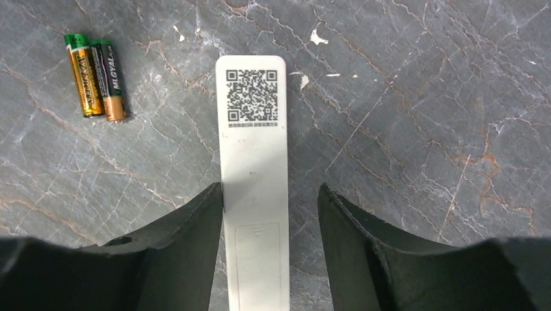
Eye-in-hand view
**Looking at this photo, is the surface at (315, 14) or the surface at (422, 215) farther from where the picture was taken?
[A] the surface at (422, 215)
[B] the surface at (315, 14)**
[A]

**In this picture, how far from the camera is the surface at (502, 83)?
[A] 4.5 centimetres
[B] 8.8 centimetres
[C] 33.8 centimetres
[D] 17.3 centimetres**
[D]

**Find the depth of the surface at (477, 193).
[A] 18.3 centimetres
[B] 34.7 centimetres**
[A]

